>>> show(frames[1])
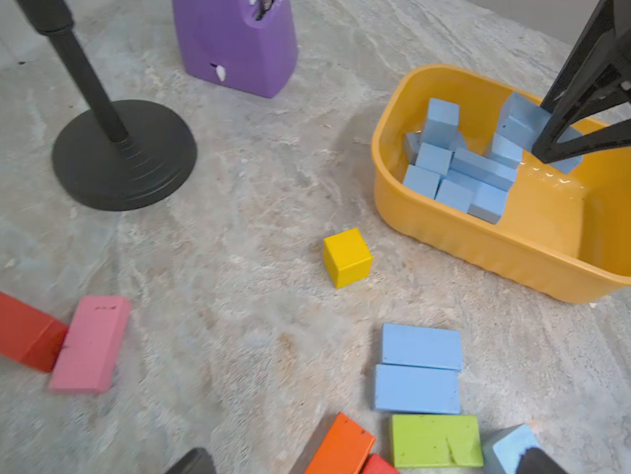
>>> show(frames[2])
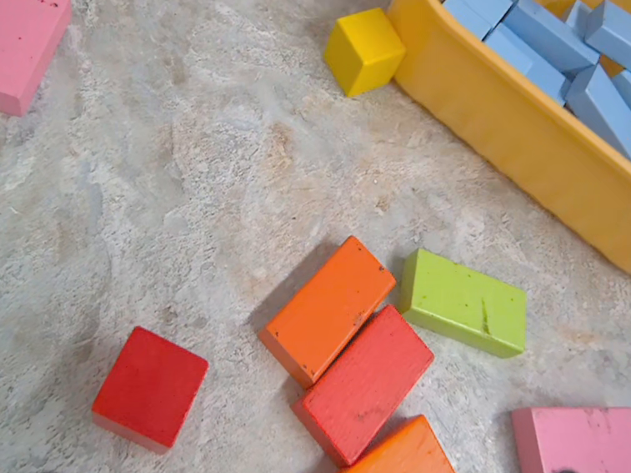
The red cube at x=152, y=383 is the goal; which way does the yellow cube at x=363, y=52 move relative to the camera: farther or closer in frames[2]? closer
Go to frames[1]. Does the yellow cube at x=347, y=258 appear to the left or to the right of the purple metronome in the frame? right
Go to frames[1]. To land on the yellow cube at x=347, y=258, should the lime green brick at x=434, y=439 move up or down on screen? up
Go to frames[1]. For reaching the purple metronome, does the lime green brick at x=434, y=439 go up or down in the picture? up
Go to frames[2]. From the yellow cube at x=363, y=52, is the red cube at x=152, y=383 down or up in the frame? down
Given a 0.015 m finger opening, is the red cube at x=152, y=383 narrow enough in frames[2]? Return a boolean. False
